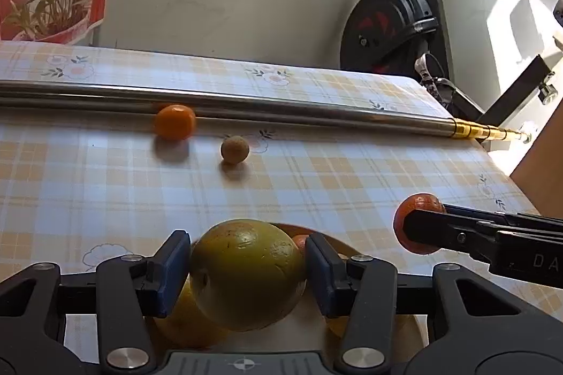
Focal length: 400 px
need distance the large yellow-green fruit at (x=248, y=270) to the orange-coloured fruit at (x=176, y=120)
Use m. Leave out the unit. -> 0.264
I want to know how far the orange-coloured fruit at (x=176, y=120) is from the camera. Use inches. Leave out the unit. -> 14.9
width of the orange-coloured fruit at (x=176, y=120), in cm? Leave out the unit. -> 4.0
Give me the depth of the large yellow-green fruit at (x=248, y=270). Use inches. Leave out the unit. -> 5.1
